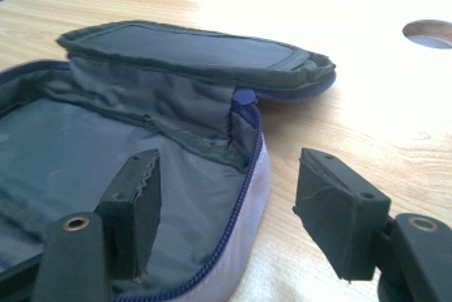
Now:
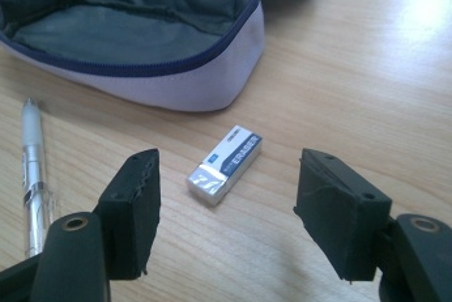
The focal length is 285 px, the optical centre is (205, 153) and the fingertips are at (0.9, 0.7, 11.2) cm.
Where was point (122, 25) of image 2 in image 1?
[91, 134]
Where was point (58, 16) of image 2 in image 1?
[16, 116]
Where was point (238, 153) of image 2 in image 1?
out of view
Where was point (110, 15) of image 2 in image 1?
[78, 116]
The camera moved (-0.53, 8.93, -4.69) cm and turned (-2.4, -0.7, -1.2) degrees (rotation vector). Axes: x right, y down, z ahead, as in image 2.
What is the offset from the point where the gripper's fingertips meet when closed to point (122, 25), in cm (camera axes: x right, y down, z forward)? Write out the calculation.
Same point in image 1: (91, 134)
Lens distortion: small
With the camera's turn undone = (91, 134) rotated by (2.4, 0.7, 1.2) degrees = (95, 120)
Shift in y = 120 - 25 = 95 px
Pixels from centre = 120 - 153 = -33 px
Depth = (focal length * move down - pixels from centre * move ahead) / shift = (285 * 8.93 - (-33) * (-4.69)) / 95 = (2545.05 - 154.77) / 95 = 2390.28 / 95 = 25.2 cm
Right of the camera ~ -7.5 cm
Down from the camera ~ -11.5 cm
Offset = (right, down, depth) - fingertips = (-7.5, -11.5, 25.2) - (0.9, 0.7, 11.2) = (-8.4, -12.2, 14.0) cm
Between the fingers? no
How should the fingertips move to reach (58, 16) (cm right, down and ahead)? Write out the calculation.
Same point in image 1: (16, 116)
Lens distortion: small
With the camera's turn undone = (16, 116) rotated by (2.4, 0.7, 1.2) degrees = (21, 100)
Shift in y = 100 - 16 = 84 px
Pixels from centre = 100 - 153 = -53 px
Depth = (focal length * move down - pixels from centre * move ahead) / shift = (285 * 8.93 - (-53) * (-4.69)) / 84 = (2545.05 - 248.57) / 84 = 2296.48 / 84 = 27.3 cm
Right of the camera ~ -14.3 cm
Down from the camera ~ -13.4 cm
Offset = (right, down, depth) - fingertips = (-14.3, -13.4, 27.3) - (0.9, 0.7, 11.2) = (-15.2, -14.1, 16.1) cm
Between the fingers? no
